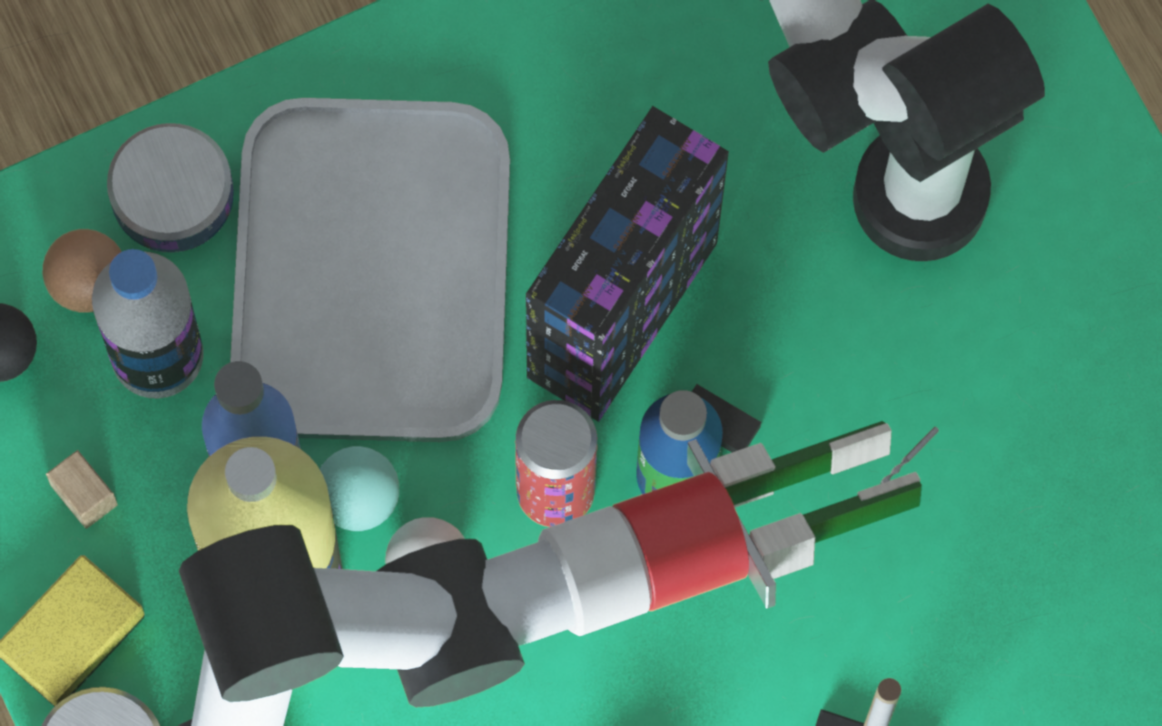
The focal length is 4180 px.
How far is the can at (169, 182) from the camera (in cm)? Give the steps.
Physical size: about 8.9 cm
Endpoints: (153, 126), (188, 249)
Size in the image = sqrt((188 - 153)^2 + (249 - 126)^2) = 128 px
Distance from the camera = focal length * physical size / size in the image = 4180 * 8.9 / 128 = 290.6 cm
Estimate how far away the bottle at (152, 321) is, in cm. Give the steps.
Physical size: about 6.2 cm
Endpoints: (101, 336), (192, 310)
Size in the image = sqrt((192 - 101)^2 + (336 - 310)^2) = 95 px
Distance from the camera = focal length * physical size / size in the image = 4180 * 6.2 / 95 = 272.8 cm
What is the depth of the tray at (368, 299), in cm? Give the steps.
Physical size: about 24.4 cm
Endpoints: (364, 439), (376, 100)
Size in the image = sqrt((376 - 364)^2 + (439 - 100)^2) = 339 px
Distance from the camera = focal length * physical size / size in the image = 4180 * 24.4 / 339 = 300.9 cm
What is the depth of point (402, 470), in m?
2.839
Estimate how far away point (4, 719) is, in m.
3.548
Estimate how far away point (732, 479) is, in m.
2.461
